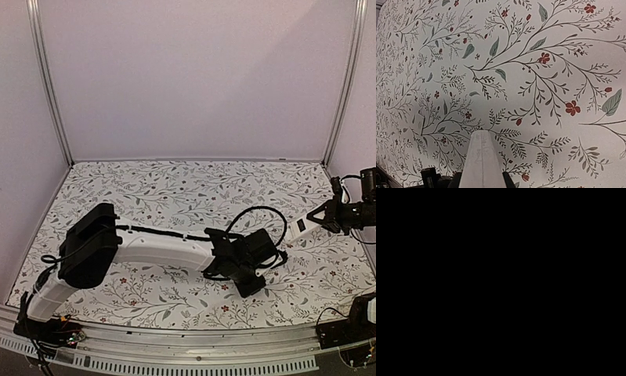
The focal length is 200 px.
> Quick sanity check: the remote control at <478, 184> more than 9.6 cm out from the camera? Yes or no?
No.
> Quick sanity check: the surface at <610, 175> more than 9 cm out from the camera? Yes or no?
Yes.
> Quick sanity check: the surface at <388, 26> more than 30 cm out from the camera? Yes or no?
Yes.
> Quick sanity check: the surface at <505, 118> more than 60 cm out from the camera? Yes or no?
No.
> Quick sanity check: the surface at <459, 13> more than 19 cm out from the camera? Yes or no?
Yes.
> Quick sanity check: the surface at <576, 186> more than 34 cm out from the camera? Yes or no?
No.
